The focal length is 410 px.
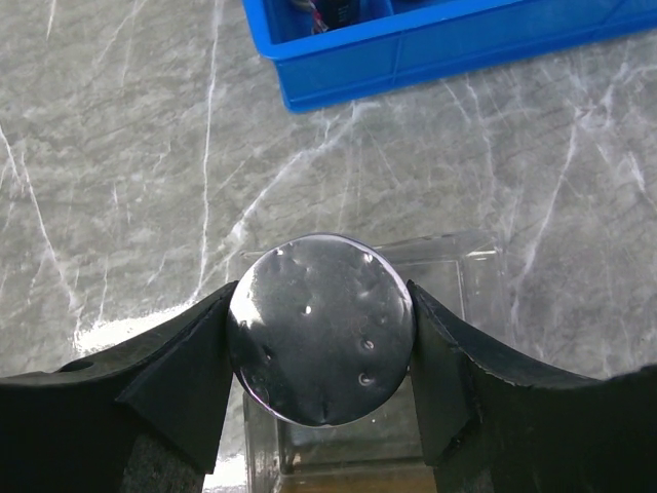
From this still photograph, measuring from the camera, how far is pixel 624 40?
0.32 m

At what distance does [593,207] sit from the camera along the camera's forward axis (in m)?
0.30

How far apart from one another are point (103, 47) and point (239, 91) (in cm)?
12.8

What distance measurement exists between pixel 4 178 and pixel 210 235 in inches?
7.23

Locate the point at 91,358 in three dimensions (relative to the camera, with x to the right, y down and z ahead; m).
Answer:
(-0.050, 0.023, 0.082)

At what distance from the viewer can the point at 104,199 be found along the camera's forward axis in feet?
1.06

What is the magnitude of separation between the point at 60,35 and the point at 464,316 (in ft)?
1.35

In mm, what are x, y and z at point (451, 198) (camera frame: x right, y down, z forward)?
(88, -35, 311)

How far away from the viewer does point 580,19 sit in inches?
11.26

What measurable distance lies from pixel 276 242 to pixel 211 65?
161 millimetres

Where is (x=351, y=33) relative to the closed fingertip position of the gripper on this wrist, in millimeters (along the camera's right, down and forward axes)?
(14, -145, 91)

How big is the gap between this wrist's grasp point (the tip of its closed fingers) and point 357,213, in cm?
17.0

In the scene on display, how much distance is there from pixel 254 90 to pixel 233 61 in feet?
0.11

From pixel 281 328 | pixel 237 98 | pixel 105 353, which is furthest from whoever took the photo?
pixel 237 98

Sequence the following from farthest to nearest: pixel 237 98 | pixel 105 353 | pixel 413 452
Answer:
pixel 237 98, pixel 413 452, pixel 105 353

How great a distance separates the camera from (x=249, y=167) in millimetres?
321

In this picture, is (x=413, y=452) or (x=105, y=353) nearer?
(x=105, y=353)

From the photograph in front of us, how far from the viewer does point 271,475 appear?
28.9 cm

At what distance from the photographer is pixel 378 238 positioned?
30.9 cm

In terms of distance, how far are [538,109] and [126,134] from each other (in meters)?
0.33

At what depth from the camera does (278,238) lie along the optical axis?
0.31 meters

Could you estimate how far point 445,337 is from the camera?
0.09 meters

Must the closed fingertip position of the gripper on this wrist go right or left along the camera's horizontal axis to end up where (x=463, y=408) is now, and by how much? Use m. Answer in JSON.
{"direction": "right", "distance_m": 0.030}

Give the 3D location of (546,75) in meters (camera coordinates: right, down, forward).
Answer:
(0.169, -0.135, 0.320)

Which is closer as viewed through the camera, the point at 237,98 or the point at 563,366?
the point at 563,366

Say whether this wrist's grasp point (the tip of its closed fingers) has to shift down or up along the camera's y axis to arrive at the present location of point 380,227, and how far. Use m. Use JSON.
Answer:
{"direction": "up", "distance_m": 0.031}
